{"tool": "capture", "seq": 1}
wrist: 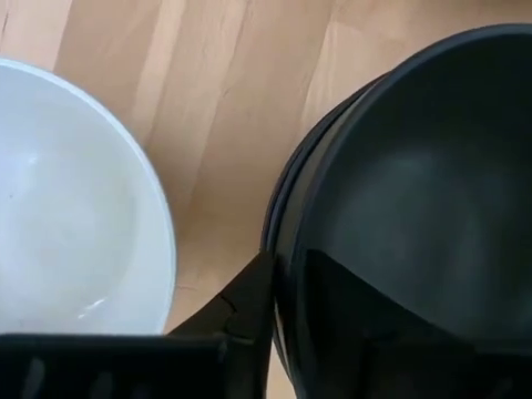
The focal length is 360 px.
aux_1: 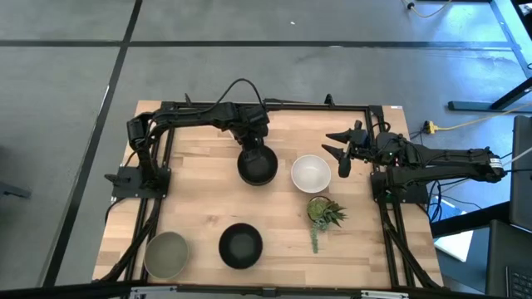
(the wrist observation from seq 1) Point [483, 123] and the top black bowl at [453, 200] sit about 0.033 meters from each other.
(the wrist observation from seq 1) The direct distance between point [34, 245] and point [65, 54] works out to 0.108 meters.
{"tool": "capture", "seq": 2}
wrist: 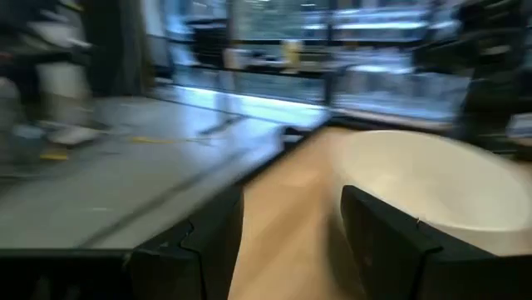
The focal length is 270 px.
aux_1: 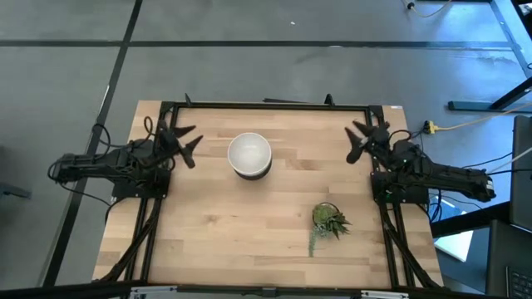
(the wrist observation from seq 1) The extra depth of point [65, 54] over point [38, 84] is 0.060 meters.
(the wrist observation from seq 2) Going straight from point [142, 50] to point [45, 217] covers 3.004 meters.
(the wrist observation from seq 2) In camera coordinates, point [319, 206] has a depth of 0.483 meters.
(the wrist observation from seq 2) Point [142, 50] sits 4.040 meters from the camera.
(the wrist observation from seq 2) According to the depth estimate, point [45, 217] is 1.824 meters from the camera.
